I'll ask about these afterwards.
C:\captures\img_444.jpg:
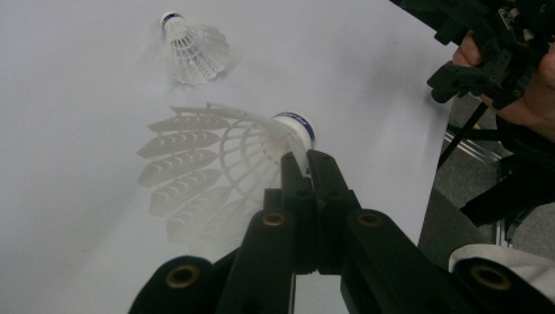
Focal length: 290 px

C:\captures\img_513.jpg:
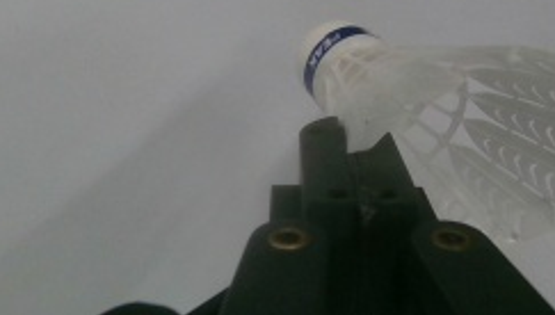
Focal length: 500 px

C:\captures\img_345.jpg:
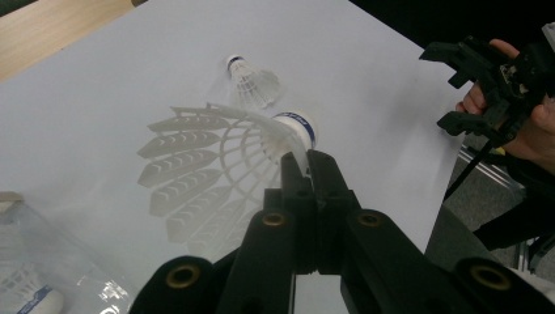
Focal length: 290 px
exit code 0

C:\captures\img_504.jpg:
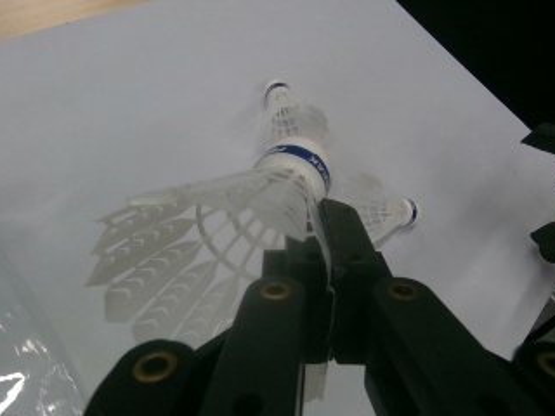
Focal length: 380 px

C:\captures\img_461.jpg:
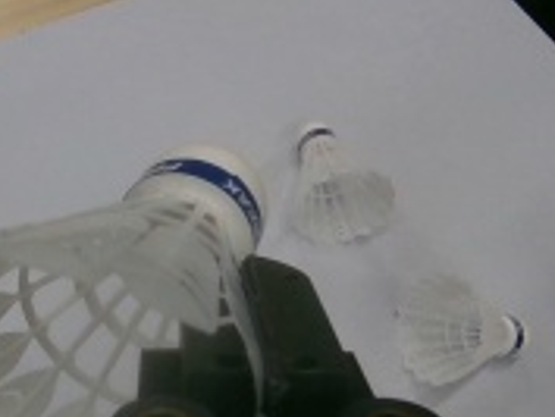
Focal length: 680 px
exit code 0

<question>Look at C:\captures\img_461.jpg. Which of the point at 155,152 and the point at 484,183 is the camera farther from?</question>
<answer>point at 484,183</answer>
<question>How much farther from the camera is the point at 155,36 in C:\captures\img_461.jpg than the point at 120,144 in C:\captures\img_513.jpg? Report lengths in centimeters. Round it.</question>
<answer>31</answer>
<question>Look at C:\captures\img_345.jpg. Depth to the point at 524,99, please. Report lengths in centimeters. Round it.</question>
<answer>31</answer>
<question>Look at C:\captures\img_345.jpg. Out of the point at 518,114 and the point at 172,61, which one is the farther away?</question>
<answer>point at 172,61</answer>
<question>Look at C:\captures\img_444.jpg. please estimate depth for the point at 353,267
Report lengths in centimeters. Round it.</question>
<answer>7</answer>
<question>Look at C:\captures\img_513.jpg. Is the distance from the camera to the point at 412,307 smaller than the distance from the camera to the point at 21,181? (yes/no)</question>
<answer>Yes.</answer>
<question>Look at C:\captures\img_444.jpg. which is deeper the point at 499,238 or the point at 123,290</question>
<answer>point at 499,238</answer>
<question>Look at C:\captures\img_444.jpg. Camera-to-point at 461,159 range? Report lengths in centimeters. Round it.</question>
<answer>135</answer>
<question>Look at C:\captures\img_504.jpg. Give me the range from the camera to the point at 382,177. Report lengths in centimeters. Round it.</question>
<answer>38</answer>
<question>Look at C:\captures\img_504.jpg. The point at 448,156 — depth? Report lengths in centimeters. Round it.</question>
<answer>42</answer>
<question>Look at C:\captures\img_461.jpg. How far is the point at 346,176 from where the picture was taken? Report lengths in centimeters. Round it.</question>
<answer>44</answer>
